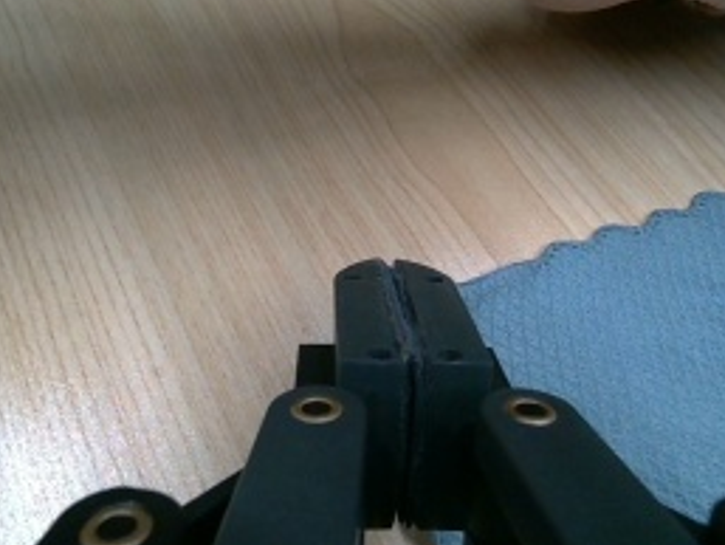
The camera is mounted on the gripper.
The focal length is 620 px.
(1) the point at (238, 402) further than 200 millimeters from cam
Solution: No
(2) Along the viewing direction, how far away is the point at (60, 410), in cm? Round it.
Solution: It's about 10 centimeters away.
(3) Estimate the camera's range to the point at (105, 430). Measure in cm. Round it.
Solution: It's about 10 centimeters away.
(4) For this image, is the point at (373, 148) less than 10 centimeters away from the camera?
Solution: No
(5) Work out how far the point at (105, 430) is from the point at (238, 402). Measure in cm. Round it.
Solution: About 2 centimeters, straight-line.
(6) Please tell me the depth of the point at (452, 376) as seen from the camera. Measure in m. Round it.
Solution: Depth: 0.07 meters.
